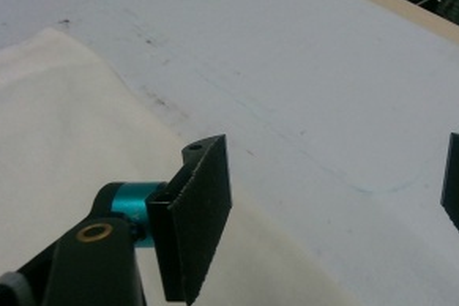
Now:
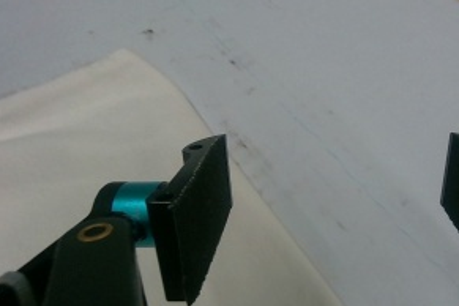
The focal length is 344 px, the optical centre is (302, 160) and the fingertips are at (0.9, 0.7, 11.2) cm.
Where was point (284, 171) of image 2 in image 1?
[199, 118]
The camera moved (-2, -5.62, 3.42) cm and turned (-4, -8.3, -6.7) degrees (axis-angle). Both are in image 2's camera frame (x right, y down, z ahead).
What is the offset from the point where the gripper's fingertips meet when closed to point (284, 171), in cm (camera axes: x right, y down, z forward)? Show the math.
In image 1: (199, 118)
Lens distortion: small
Without the rotation = (199, 118) rotated by (4, 8.3, 6.7) degrees = (257, 86)
Disparity in y = 86 - 171 = -85 px
Pixels from centre = 86 - 160 = -74 px
Depth = (focal length × move down - pixels from centre × move ahead) / disparity = (344 × (-5.62) - (-74) × 3.42) / (-85) = (-1933.28 - (-253.08)) / (-85) = -1680.2 / (-85) = 19.8 cm
Right of the camera = (x - centre x) × depth / focal length = (284 - 302) × 19.8 / 344 = -1.0 cm
Down from the camera = (y - centre y) × depth / focal length = (171 - 160) × 19.8 / 344 = 0.6 cm
From the fingertips = (right, down, depth) - fingertips = (-1.0, 0.6, 19.8) - (0.9, 0.7, 11.2) = (-1.9, -0.1, 8.6) cm
Between the fingers? no
